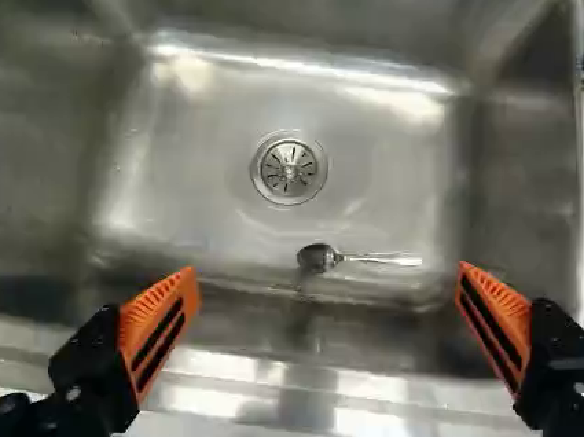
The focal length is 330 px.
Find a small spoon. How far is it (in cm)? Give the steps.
Position in the image: (316, 259)
Edge pixels: (297, 258), (419, 258)
Apparent size = 419 - 297 = 122 px
Physical size ≈ 16.5 cm
Distance from the camera = focal length × physical size / apparent size = 330 × 16.5 / 122 = 44.6 cm
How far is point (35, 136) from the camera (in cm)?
34.9
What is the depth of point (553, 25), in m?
0.327
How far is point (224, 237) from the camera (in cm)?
44.6
